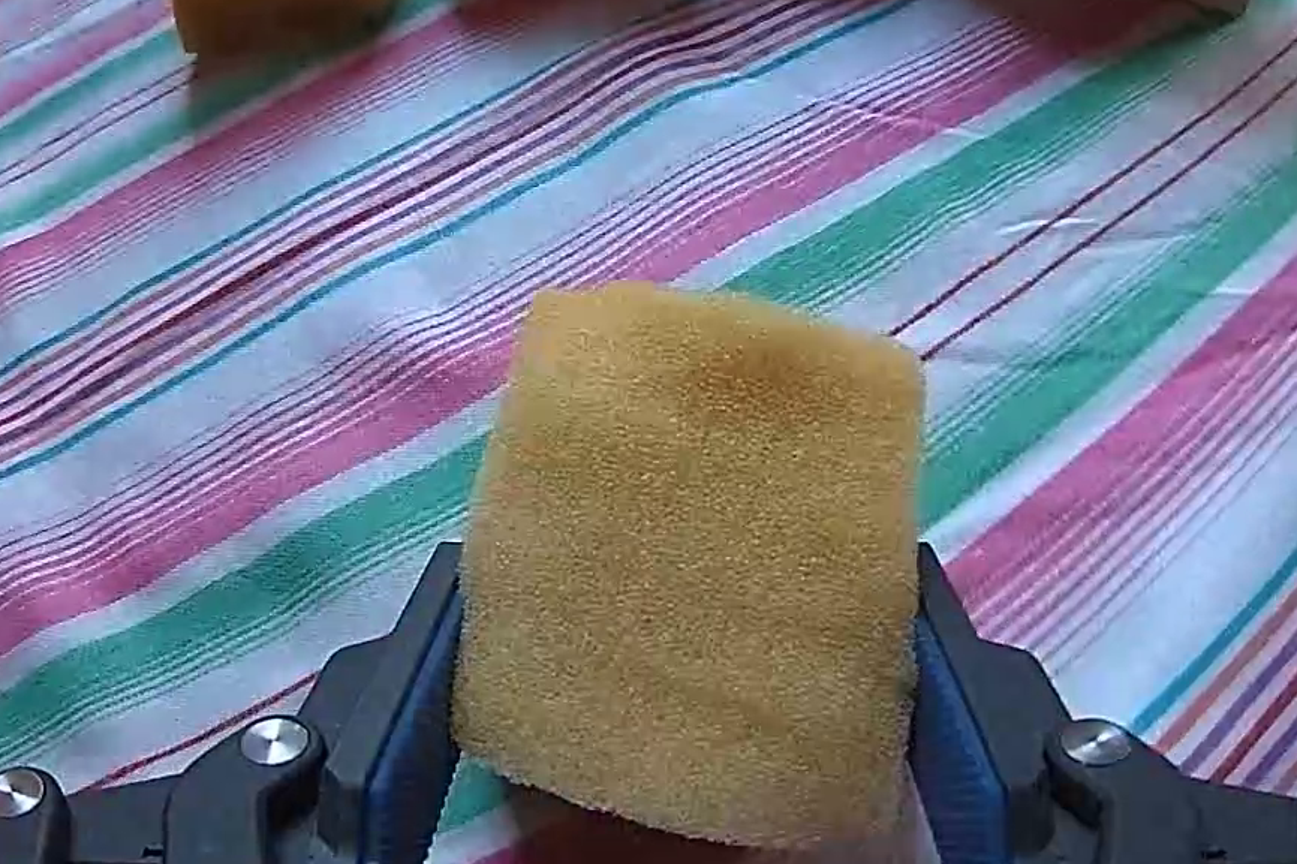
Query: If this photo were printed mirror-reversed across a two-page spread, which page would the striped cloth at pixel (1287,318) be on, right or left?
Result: Left
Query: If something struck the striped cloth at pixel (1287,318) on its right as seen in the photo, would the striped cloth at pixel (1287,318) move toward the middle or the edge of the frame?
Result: The middle
